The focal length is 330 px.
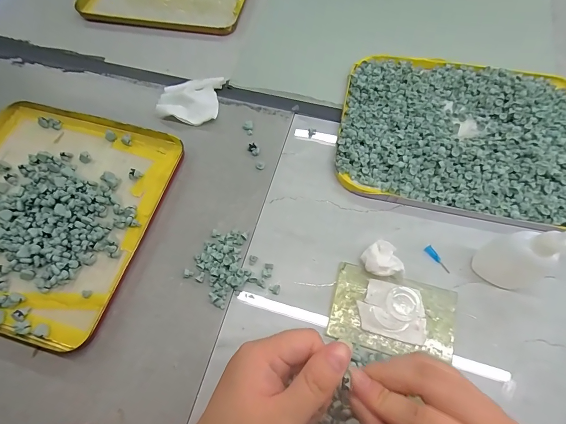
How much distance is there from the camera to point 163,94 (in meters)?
0.41

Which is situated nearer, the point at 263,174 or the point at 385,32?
the point at 263,174

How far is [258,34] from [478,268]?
40.9cm

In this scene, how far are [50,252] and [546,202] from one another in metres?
0.49

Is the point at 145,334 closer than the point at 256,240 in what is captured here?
Yes

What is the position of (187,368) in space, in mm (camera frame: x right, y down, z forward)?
(-84, 137, 282)

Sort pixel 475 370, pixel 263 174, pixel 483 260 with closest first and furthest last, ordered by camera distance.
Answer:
pixel 475 370 → pixel 483 260 → pixel 263 174

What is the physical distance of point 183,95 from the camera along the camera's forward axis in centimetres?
40.0

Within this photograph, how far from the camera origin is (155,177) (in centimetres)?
35.6

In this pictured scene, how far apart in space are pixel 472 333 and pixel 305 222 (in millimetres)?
179

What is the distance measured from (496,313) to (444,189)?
125 mm

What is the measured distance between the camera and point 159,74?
442 millimetres

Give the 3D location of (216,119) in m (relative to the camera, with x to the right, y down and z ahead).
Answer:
(-0.082, -0.113, 0.396)

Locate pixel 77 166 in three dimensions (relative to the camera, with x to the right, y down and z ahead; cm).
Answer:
(-24.0, -5.3, 37.1)

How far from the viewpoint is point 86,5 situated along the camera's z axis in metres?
0.48

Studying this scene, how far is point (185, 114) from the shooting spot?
39.9 centimetres

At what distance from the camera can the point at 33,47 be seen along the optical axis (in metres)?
0.46

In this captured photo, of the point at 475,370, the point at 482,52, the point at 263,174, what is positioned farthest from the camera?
the point at 482,52

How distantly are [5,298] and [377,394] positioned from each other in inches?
13.26

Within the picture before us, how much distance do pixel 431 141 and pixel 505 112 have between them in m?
0.10

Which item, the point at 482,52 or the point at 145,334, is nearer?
the point at 145,334

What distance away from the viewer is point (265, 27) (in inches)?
18.64

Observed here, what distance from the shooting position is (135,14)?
1.539 ft
